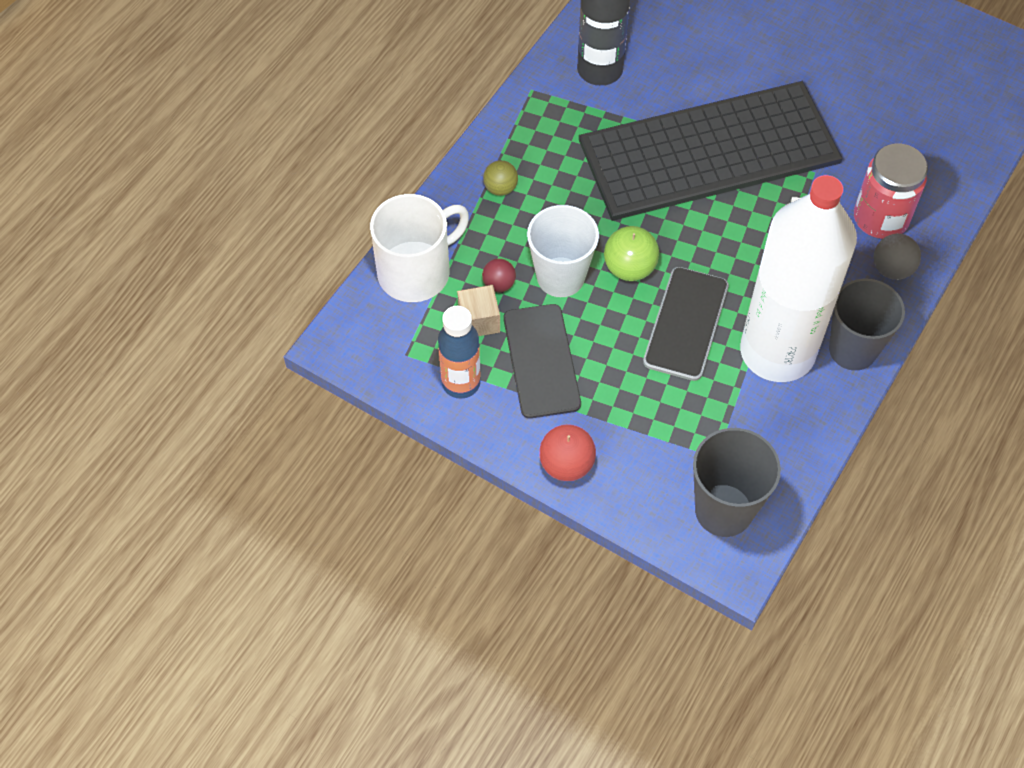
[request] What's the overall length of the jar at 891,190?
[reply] 0.12 metres
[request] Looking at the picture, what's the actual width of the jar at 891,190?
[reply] 0.07 metres
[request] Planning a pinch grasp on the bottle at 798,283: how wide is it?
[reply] 0.09 metres
